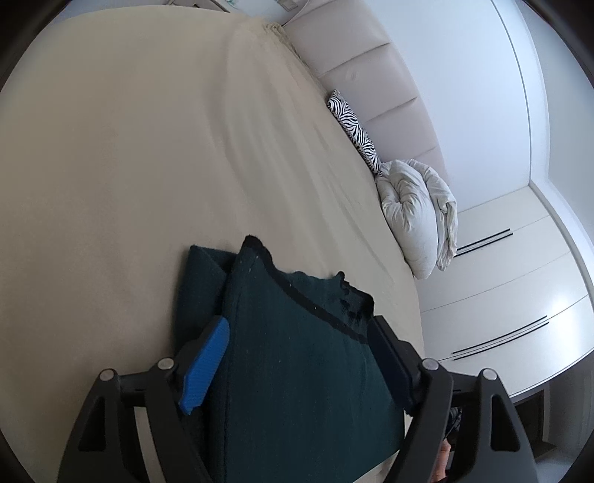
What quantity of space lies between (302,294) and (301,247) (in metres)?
0.07

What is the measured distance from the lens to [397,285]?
704 mm

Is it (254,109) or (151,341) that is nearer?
(151,341)

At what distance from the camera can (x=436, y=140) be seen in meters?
1.22

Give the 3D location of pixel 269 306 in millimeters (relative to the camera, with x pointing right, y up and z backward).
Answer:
(-19, -37, -160)

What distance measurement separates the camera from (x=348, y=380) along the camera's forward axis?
0.23m

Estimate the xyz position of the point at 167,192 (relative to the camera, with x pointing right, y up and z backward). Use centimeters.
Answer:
(-8.4, 4.1, -12.7)

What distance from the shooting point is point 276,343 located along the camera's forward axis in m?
0.15

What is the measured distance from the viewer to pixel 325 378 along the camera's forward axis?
0.19 meters

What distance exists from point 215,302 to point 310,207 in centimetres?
21.8

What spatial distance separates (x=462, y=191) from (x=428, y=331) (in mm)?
1254

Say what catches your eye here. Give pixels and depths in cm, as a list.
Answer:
- beige bed sheet [130,149]: 10.6 cm
- white duvet [416,208]: 90.3 cm
- zebra-print cushion [355,126]: 102.5 cm
- headboard [371,74]: 96.6 cm
- dark green garment [297,353]: 16.9 cm

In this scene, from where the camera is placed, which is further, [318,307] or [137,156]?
[318,307]

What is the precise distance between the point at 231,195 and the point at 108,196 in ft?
0.34

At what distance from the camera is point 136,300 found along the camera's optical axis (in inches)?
3.67

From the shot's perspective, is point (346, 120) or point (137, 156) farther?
point (346, 120)

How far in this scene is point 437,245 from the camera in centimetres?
103.6

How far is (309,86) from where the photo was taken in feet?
2.47
